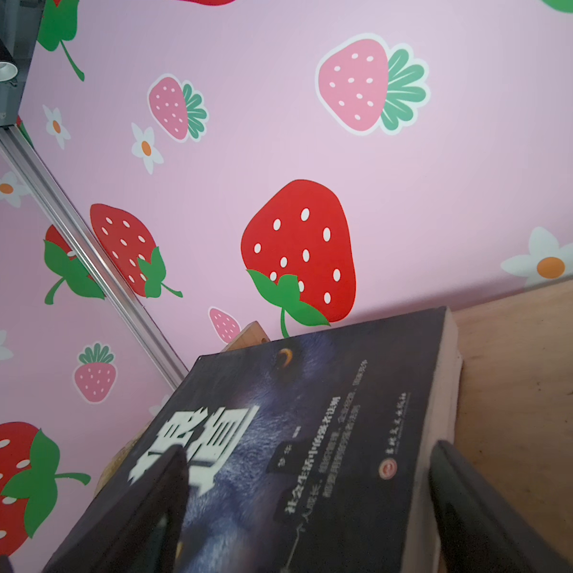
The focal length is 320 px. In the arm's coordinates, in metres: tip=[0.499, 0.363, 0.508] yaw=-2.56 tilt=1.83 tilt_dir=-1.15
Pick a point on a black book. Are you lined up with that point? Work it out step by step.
Black book: pixel (309, 422)
Going straight down, the gripper lands at: (361, 546)
Offset right in the image ≈ -0.012 m
Offset up in the image ≈ 0.058 m
Image right, in the arm's axes = (cos(yaw), sin(yaw)) = (cos(-2.56), sin(-2.56)) = (-0.836, -0.549)
Image up, in the arm's axes = (-sin(yaw), cos(yaw)) = (0.549, -0.836)
Move = offset right × image right + offset up × image up = -0.012 × (-0.836, -0.549) + 0.058 × (0.549, -0.836) = (0.042, -0.042) m
New position = tip + move = (0.499, 0.363) + (0.042, -0.042) = (0.541, 0.321) m
Distance to move = √(0.042² + (-0.042)²) = 0.059 m
Lined up (within 0.02 m)? 0.059 ≥ 0.02, so no
